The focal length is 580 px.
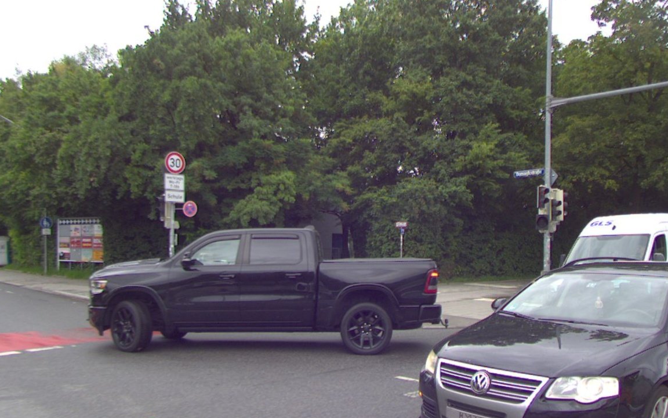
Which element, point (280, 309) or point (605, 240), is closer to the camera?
point (280, 309)

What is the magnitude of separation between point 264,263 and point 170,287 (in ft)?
4.97

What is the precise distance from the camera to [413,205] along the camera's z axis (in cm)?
2409

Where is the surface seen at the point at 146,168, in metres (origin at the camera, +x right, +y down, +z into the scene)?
(-7.63, -1.57, 23.66)

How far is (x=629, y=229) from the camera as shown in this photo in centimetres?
1290

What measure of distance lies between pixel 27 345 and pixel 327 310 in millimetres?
4917

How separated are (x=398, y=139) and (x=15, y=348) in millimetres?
18854

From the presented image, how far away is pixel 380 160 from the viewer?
2692 centimetres

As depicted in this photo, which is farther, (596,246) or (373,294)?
(596,246)

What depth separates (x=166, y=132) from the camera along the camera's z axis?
78.9 feet

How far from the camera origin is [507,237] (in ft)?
93.6

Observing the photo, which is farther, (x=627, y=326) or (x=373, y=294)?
(x=373, y=294)

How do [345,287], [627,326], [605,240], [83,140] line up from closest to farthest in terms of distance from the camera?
[627,326]
[345,287]
[605,240]
[83,140]

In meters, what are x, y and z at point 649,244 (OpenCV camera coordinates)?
(7.10, 0.77, 12.97)

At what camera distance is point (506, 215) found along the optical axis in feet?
97.5

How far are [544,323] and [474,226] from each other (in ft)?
75.0

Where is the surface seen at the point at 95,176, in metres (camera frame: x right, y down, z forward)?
(-9.24, -1.18, 22.44)

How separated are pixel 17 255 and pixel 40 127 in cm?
1425

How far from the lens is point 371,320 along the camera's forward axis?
8.79 m

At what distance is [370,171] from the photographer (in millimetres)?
26561

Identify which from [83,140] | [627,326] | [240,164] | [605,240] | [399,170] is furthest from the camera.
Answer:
[399,170]

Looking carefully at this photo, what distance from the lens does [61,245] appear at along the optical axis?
3106 cm

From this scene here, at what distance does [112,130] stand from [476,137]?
15.1 metres
